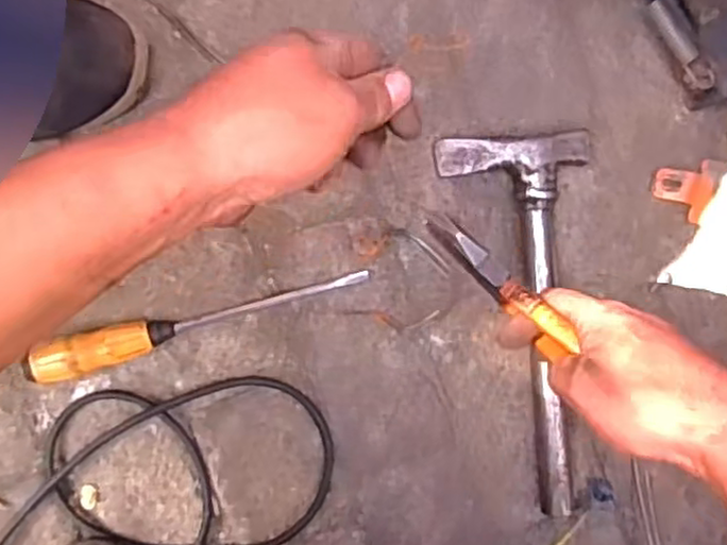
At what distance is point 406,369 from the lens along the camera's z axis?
582 millimetres

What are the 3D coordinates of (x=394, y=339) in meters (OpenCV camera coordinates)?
(0.025, 0.054, 0.584)

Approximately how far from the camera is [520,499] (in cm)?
60.9

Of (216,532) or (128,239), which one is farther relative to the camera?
(216,532)

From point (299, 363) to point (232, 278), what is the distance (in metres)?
0.085

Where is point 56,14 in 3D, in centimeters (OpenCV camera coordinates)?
(-13.3, -11.2, 31.8)

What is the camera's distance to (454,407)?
597mm

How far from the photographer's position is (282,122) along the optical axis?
30.5 centimetres

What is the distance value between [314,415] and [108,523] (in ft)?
0.581

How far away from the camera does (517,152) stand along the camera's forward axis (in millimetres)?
568

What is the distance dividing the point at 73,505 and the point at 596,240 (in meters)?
0.464

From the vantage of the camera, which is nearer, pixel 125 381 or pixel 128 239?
pixel 128 239

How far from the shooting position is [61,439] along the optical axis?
0.558m

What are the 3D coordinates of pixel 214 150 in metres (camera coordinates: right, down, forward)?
(-0.061, -0.050, 0.297)

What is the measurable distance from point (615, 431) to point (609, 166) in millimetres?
301

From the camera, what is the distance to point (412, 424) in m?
0.586

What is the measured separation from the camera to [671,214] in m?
0.618

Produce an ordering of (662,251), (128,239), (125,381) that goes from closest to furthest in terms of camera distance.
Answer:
(128,239), (125,381), (662,251)

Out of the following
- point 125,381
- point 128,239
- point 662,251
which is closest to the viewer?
point 128,239

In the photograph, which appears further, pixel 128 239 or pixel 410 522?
pixel 410 522

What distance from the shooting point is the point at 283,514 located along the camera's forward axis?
22.63 inches

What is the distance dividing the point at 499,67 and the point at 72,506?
0.481 metres

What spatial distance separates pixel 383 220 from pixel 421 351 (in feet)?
0.361
